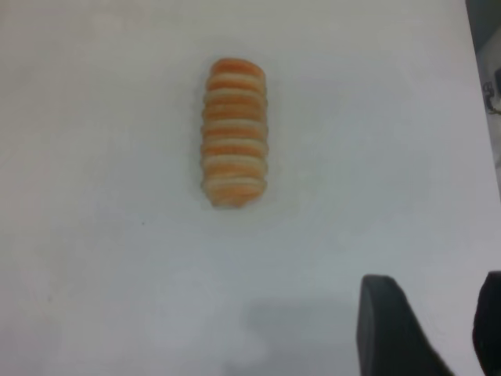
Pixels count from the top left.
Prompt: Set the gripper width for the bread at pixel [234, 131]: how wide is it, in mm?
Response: 63mm

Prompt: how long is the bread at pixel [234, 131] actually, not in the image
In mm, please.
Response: 143mm

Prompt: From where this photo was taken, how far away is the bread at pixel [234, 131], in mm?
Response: 435mm

